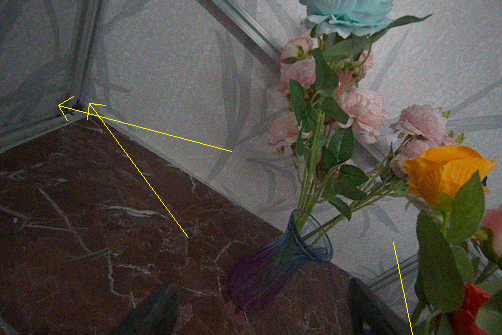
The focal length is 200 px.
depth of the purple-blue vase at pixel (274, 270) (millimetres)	373
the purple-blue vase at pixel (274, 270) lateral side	right
